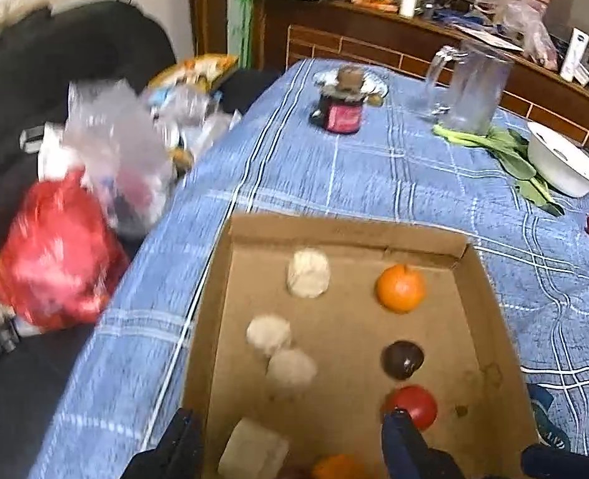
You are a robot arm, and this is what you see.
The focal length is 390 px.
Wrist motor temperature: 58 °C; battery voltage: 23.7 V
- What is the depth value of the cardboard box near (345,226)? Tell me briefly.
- It's 30.1cm away.
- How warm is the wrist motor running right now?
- 58 °C
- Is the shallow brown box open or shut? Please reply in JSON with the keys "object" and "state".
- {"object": "shallow brown box", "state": "open"}
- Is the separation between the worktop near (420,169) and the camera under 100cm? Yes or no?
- Yes.
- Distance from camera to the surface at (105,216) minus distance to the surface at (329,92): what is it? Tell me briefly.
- That's about 23.8cm.
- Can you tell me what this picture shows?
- An open brown box holding several small round and chunky items, some pale and others orange, red or dark, sits on a blue cloth with a clear jug, a dark jar, some greens and a white bowl behind it, and plastic bags off to the left.
